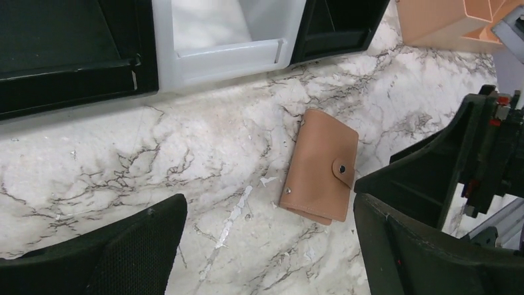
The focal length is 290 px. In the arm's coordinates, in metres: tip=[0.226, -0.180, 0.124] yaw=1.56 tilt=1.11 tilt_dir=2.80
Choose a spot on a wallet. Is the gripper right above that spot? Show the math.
Wallet: pixel (321, 173)
Where the gripper would land: (199, 200)
Error right in the image: about 0.118 m
Error up in the image: about 0.027 m
Image right, in the arm's axes = (cos(yaw), sin(yaw)) = (cos(1.56), sin(1.56)) = (0.011, 1.000)
Image up, in the arm's axes = (-sin(yaw), cos(yaw)) = (-1.000, 0.011)
Move = error right * image right + error up * image up = 0.118 * (0.011, 1.000) + 0.027 * (-1.000, 0.011) = (-0.026, 0.118) m
Goal = tip + move = (0.226, -0.180) + (-0.026, 0.118) = (0.200, -0.062) m
Length of the move = sqrt((-0.026)^2 + 0.118^2) = 0.121 m
Lined up (within 0.02 m)? 0.121 >= 0.02, so no
